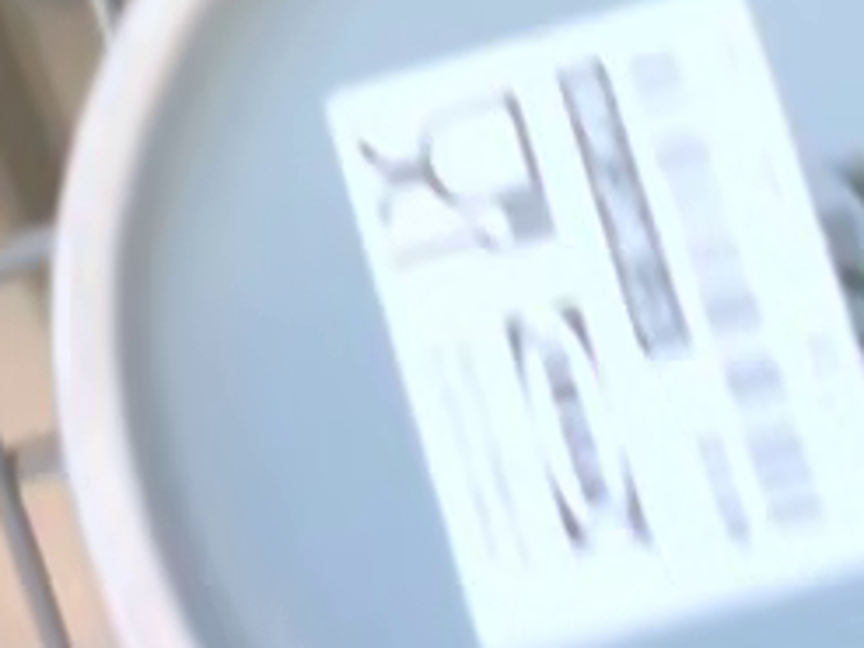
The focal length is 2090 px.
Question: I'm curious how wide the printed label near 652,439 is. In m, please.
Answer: To grasp the printed label near 652,439, the gripper must open about 0.026 meters.

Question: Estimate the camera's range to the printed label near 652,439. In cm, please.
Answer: The printed label near 652,439 appears at a camera distance of 12.2 centimeters.

